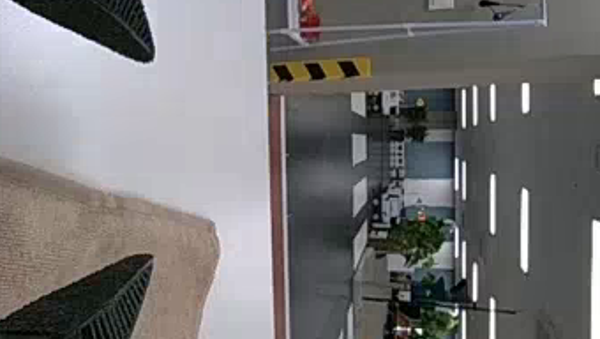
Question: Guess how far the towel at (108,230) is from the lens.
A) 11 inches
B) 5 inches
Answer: A

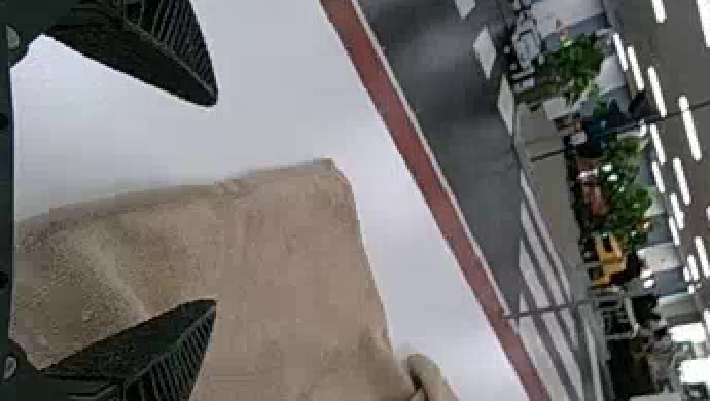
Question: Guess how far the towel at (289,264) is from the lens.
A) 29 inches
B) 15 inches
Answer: B

